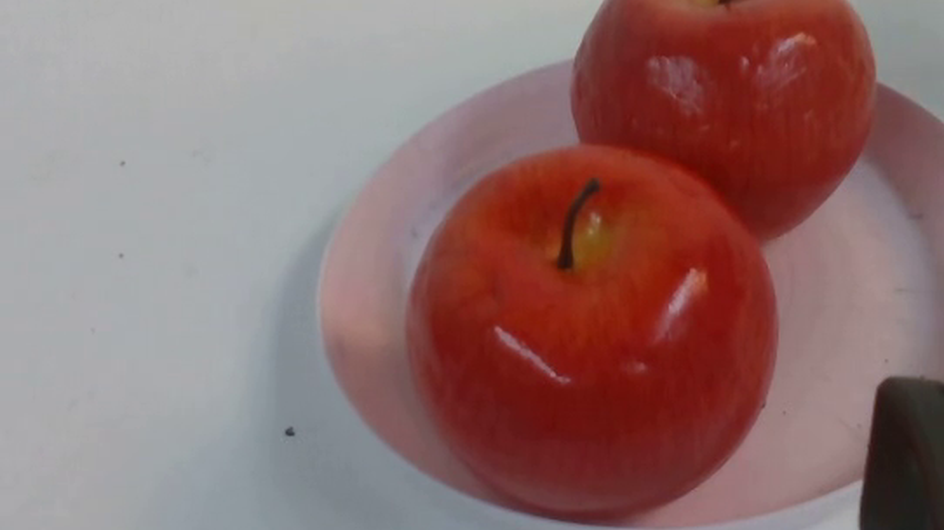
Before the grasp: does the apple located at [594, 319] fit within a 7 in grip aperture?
yes
